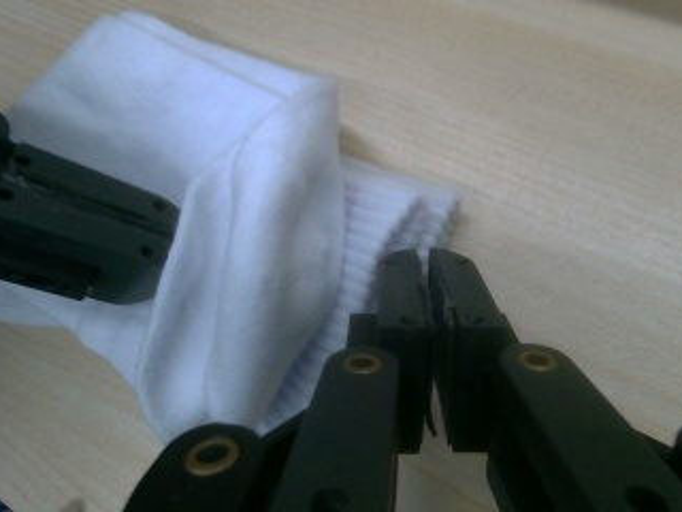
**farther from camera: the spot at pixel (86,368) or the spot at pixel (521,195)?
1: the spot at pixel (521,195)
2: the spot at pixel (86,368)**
2: the spot at pixel (86,368)

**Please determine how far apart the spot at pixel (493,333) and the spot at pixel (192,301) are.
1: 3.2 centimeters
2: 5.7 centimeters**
2: 5.7 centimeters

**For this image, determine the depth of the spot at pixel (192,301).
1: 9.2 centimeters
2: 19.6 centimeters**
1: 9.2 centimeters

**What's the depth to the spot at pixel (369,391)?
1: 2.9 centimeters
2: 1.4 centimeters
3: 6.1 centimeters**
3: 6.1 centimeters

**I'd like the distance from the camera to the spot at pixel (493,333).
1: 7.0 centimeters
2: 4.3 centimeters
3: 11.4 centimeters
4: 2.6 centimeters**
1: 7.0 centimeters

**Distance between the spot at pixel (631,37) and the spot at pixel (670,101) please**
2.1 centimeters

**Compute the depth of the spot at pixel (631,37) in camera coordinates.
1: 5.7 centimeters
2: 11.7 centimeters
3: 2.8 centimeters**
2: 11.7 centimeters

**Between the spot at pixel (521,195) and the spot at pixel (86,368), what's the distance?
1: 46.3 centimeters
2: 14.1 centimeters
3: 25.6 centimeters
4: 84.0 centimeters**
2: 14.1 centimeters

